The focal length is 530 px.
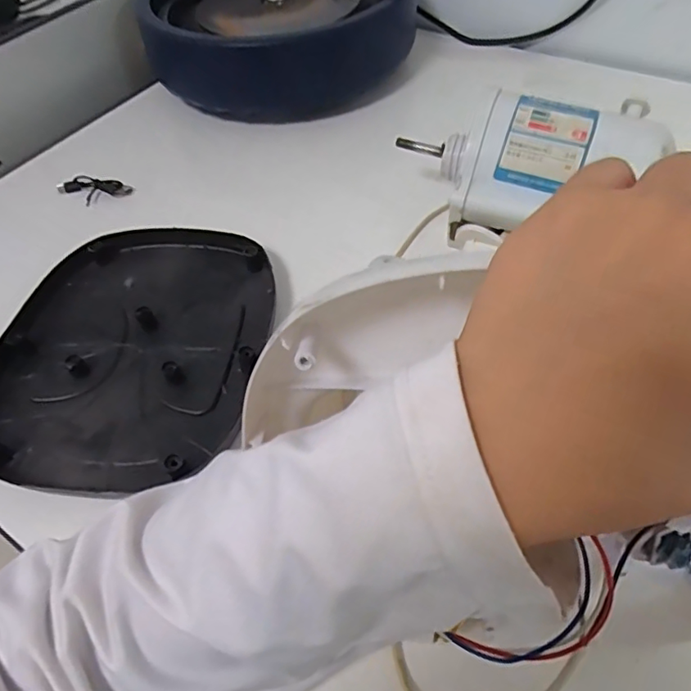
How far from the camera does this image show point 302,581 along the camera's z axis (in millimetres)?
143

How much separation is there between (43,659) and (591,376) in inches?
7.60

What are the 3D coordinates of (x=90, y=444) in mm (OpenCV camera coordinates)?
(-162, 62, 329)

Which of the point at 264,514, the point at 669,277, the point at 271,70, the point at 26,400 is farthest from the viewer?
the point at 271,70

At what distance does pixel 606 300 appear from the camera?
5.02 inches

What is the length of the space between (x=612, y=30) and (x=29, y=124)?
648mm

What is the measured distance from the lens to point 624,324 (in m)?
0.124

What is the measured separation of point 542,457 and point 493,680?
0.594 ft

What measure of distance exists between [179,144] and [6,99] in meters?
0.182

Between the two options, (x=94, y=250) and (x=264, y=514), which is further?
(x=94, y=250)

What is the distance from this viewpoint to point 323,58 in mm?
495

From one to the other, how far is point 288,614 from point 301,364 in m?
0.076

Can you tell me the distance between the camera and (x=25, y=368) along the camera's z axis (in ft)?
1.194

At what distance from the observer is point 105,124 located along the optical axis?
56.9 centimetres

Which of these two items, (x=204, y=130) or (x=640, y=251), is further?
(x=204, y=130)

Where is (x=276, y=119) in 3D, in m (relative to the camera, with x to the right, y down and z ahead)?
(-0.073, -0.234, 0.544)

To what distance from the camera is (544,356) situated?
12.8 centimetres

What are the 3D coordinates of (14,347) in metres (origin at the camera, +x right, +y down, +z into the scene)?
(-0.234, 0.002, 0.365)

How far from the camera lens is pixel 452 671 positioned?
251mm

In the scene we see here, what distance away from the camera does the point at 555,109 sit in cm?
36.0

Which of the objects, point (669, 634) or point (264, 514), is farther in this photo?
point (669, 634)

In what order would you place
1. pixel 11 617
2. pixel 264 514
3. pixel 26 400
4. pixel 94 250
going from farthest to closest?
pixel 94 250 → pixel 26 400 → pixel 11 617 → pixel 264 514

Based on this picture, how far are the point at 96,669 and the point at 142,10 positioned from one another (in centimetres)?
58.2
